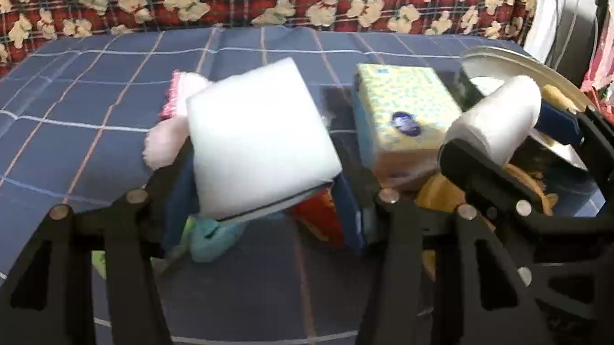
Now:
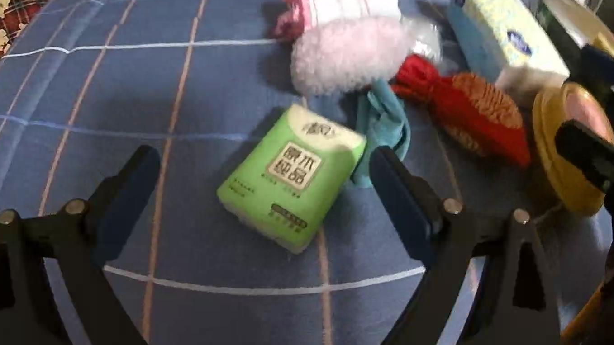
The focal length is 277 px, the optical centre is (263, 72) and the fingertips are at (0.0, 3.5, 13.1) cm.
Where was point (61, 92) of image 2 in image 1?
[4, 149]
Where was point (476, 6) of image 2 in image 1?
[366, 90]
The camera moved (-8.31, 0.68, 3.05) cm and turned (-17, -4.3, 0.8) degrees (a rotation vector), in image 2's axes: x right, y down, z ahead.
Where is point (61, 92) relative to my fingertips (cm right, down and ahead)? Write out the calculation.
Same point in image 1: (4, 149)
Lens distortion: too large to triangulate
Depth by eye ≈ 19.7 cm
Right of the camera ≈ -17.9 cm
Down from the camera ≈ 1.7 cm
From the fingertips = (right, down, depth) - fingertips = (-17.9, 1.7, 19.7) - (0.0, 3.5, 13.1) = (-17.9, -1.8, 6.6) cm
Would the fingertips close on that exact spot? no
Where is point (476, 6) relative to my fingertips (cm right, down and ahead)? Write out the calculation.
Same point in image 1: (366, 90)
Lens distortion: too large to triangulate
Depth by eye ≈ 18.9 cm
Right of the camera ≈ 19.1 cm
Down from the camera ≈ -6.0 cm
From the fingertips = (right, down, depth) - fingertips = (19.1, -6.0, 18.9) - (0.0, 3.5, 13.1) = (19.1, -9.5, 5.8) cm
Would the fingertips close on that exact spot? no
